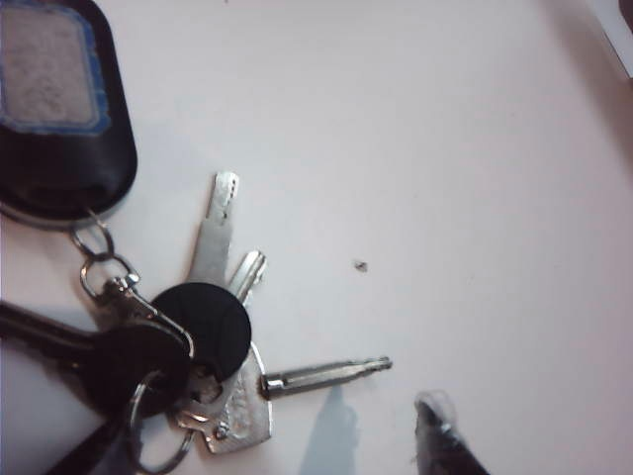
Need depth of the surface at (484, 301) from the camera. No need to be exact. Around 0.19 meters.
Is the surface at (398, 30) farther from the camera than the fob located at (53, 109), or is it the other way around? The surface at (398, 30) is the farther one.
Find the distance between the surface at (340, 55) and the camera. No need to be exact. 0.19 meters.
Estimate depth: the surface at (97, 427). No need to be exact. Somewhere near 0.10 meters.
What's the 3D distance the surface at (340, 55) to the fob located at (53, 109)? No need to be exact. Around 0.12 meters.
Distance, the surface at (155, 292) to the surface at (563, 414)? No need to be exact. About 0.18 meters, straight-line.
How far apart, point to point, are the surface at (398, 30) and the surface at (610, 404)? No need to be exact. Somewhere around 0.21 meters.
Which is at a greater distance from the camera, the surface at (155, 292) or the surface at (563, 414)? The surface at (563, 414).
